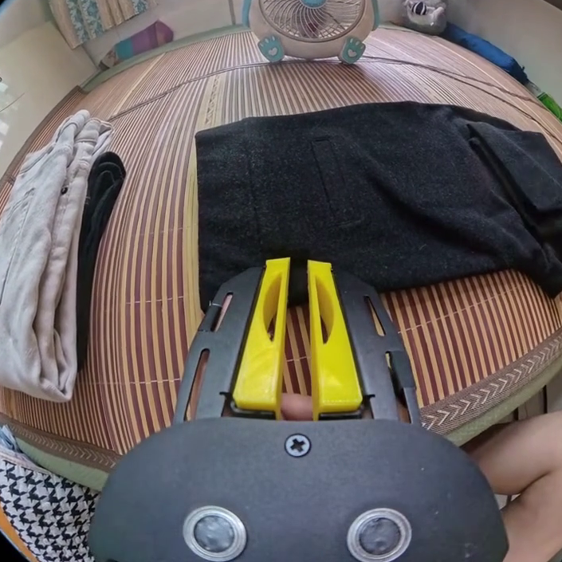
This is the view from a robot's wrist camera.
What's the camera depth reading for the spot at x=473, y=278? 8 inches
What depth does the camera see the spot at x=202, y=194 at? 10 inches
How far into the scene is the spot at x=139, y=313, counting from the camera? 9 inches
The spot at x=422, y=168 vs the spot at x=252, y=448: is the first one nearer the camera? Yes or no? no
